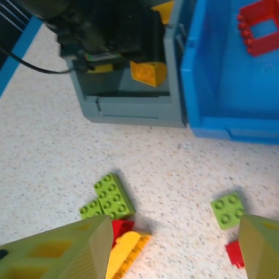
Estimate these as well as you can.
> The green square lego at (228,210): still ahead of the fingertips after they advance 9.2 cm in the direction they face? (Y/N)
Y
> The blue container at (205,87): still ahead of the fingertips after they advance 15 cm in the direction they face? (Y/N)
Y
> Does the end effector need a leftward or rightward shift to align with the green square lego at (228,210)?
right
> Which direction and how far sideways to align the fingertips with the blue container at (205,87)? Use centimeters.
right: 3.7 cm
